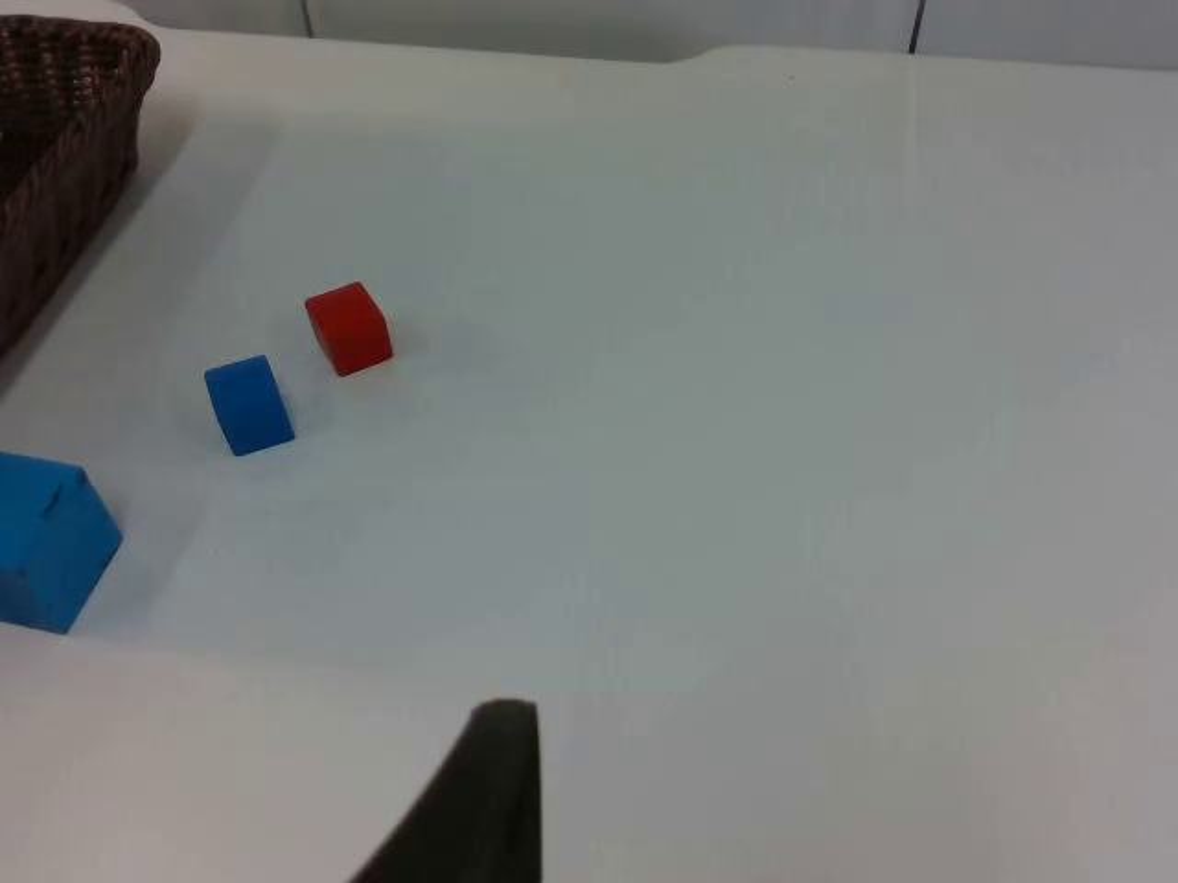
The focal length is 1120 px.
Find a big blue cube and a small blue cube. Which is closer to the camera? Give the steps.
Big blue cube: pixel (46, 538), depth ≈ 43.1 cm
Small blue cube: pixel (249, 403), depth ≈ 49.5 cm
Compare the depths: 43.1 < 49.5
Answer: big blue cube
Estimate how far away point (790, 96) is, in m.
0.689
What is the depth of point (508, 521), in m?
0.484
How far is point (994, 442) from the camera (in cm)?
50.7
